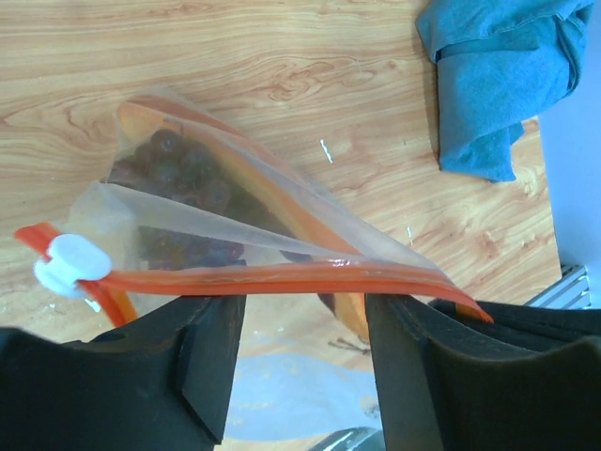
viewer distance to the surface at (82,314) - 11 inches
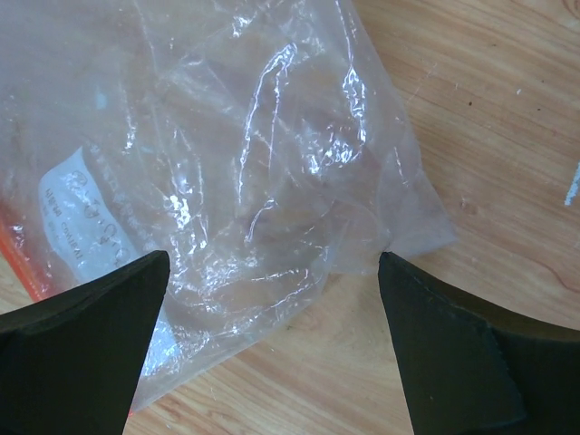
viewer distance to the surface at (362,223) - 7 inches
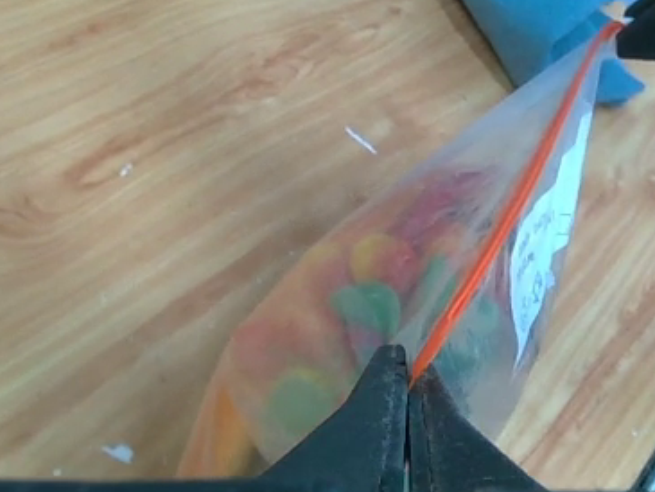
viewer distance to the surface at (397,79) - 21 inches
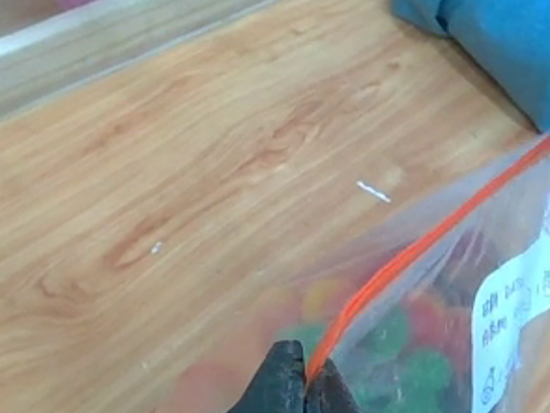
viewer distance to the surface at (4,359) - 16 inches
